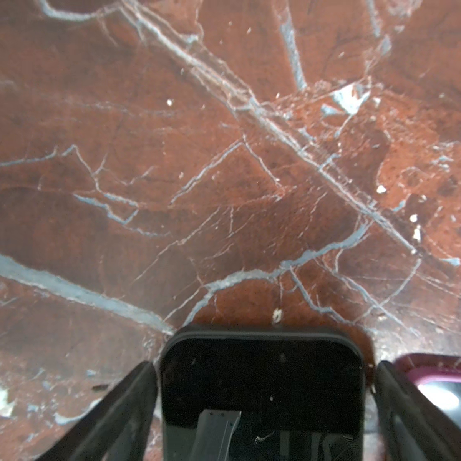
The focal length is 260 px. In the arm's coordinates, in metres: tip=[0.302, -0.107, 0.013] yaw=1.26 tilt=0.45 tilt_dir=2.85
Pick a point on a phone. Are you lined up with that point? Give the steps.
Phone: pixel (262, 392)
Where the gripper would land: (265, 375)
Error right in the picture ≈ -0.001 m
Error up in the picture ≈ -0.006 m
Picture right, in the arm's axes = (cos(yaw), sin(yaw)) = (cos(1.26), sin(1.26)) = (0.306, 0.952)
Picture up, in the arm's axes = (-sin(yaw), cos(yaw)) = (-0.952, 0.306)
Move = error right × picture right + error up × picture up = -0.001 × (0.306, 0.952) + (-0.006) × (-0.952, 0.306) = (0.005, -0.003) m
Goal = tip + move = (0.302, -0.107) + (0.005, -0.003) = (0.307, -0.110) m
Length of the move = √(0.005² + (-0.003)²) = 0.006 m
Lined up (within 0.02 m)? 0.006 < 0.02, so yes
